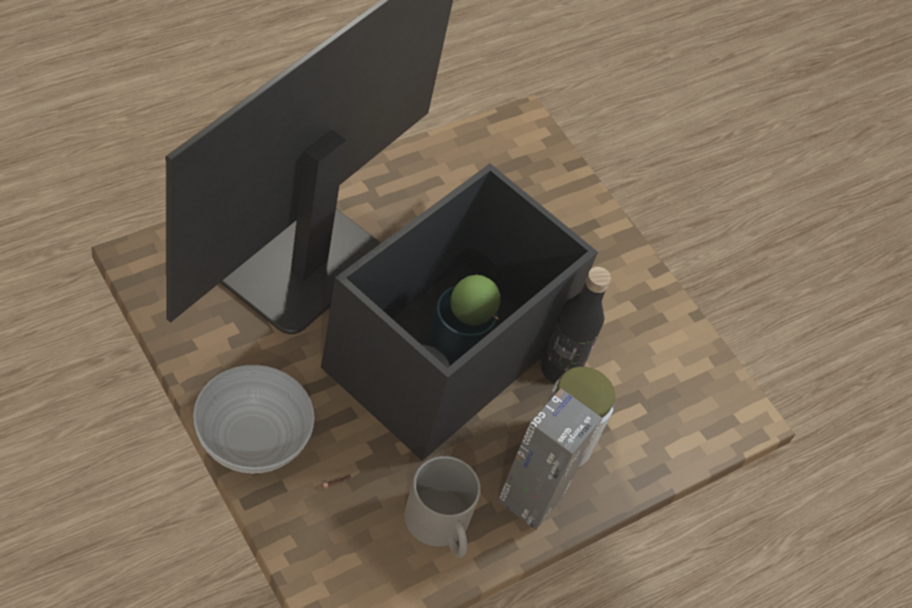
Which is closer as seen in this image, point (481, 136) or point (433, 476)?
point (433, 476)

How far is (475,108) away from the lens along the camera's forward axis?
3.37 m

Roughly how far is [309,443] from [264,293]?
246 mm

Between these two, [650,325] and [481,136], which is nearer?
[650,325]

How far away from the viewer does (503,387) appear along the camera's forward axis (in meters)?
2.02

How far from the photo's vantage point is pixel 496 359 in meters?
1.89

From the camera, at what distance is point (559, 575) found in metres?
2.72

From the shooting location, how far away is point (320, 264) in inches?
81.95

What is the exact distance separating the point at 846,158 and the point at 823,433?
0.81 m

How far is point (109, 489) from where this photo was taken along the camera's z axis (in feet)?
8.75

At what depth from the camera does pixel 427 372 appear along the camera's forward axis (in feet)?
5.89

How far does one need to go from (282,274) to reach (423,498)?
0.40 meters

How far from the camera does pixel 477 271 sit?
2.13m

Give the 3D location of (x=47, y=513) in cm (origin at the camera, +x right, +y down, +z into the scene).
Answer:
(-75.3, 38.6, 262.0)

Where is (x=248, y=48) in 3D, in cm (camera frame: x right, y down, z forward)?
(-49.0, -60.2, 335.7)

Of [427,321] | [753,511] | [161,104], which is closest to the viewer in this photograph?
[427,321]

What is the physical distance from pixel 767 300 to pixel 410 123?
134.9cm
